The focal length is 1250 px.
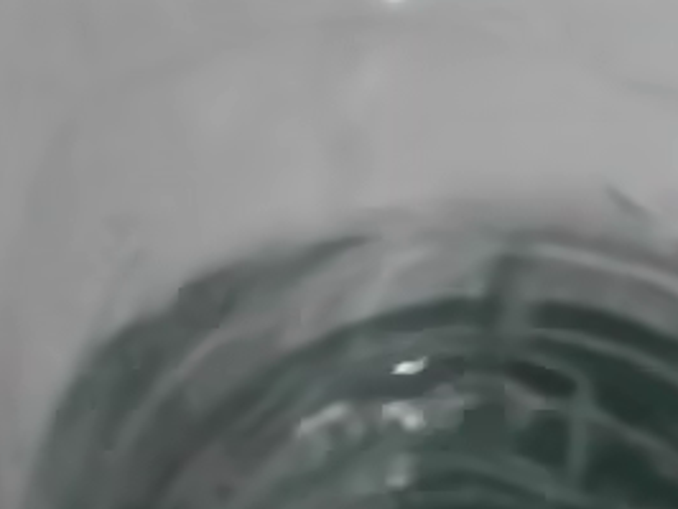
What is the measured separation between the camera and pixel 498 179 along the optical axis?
0.811ft

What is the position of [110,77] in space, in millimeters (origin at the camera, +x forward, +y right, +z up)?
(288, -51, 40)

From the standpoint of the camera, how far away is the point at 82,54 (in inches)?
11.65

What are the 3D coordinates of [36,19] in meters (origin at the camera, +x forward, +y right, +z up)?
(0.313, -0.074, 0.058)

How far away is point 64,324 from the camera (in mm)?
230

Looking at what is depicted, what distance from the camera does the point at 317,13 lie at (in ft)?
0.992

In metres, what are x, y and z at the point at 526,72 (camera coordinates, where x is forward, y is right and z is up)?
(0.275, 0.042, 0.041)

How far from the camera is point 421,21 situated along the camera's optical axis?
0.296 metres

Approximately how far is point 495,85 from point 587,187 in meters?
0.041

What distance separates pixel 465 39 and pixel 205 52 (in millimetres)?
60

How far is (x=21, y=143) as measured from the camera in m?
0.273

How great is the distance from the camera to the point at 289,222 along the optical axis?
0.798 ft

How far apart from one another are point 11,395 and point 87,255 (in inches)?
1.28

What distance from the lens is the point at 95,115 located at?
0.907 feet

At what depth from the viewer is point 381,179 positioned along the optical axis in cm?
25.1
